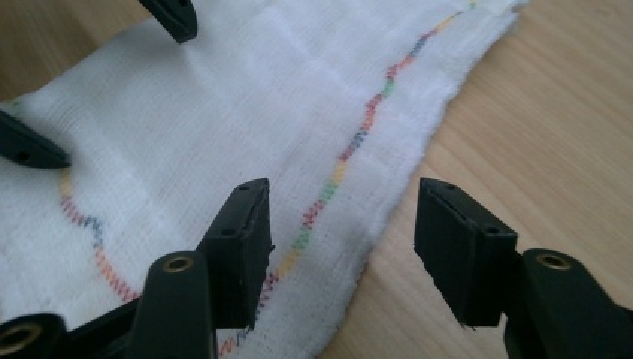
Depth difference? the point at x=612, y=286 vs. the point at x=85, y=302. No need to be exact. 44 millimeters.
Report the depth value at the point at x=302, y=100. No need to be exact. 155 millimeters.
Could you estimate how far the point at x=378, y=180 is from the camera? No need to be exact. 143 millimeters.
